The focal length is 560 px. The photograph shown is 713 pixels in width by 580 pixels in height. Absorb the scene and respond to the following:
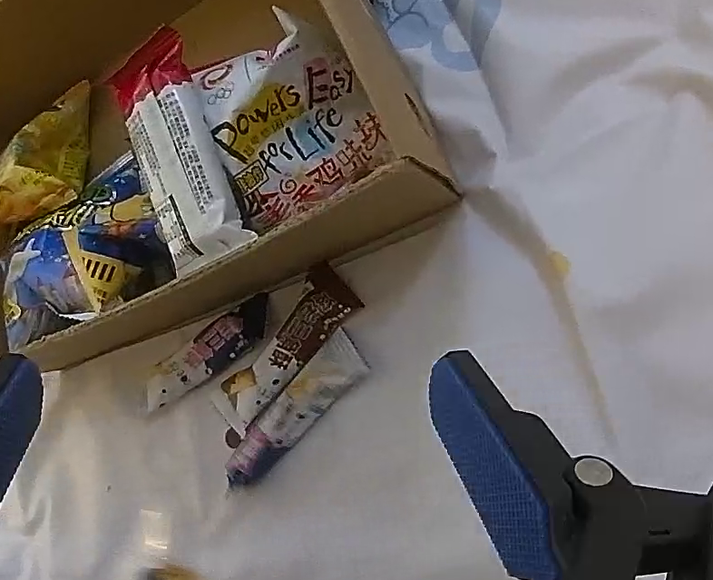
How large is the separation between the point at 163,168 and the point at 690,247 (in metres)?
0.201

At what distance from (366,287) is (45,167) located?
0.203m

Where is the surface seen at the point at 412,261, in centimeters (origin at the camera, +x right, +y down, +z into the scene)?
(2.3, -1.1, 23.3)

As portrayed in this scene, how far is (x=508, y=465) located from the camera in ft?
0.276

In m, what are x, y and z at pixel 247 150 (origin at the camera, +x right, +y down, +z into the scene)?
(-0.043, -0.055, 0.213)

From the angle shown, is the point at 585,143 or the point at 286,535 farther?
the point at 286,535

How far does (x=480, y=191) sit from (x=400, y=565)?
0.499 ft

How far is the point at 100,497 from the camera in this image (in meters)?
0.285

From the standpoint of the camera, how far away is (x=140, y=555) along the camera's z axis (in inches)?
10.34

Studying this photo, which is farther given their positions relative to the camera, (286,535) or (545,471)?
(286,535)

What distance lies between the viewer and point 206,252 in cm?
20.7

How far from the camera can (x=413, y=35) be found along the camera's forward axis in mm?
252

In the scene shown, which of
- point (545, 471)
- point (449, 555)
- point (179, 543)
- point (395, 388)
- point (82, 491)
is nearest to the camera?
point (545, 471)

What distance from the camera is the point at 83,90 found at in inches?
12.00

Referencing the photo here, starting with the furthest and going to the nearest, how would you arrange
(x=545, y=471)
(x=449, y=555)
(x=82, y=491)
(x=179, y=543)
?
(x=82, y=491), (x=179, y=543), (x=449, y=555), (x=545, y=471)

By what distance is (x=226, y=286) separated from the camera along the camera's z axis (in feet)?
0.702

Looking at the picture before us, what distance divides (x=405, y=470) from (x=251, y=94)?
0.160 m

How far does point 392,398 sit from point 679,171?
14.2 cm

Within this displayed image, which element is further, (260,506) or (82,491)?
(82,491)

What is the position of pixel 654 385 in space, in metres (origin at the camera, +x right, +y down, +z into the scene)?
(0.106, 0.036, 0.175)

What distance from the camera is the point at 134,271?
9.26 inches

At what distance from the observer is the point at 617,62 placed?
0.197 m

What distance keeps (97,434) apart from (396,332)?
0.191 meters
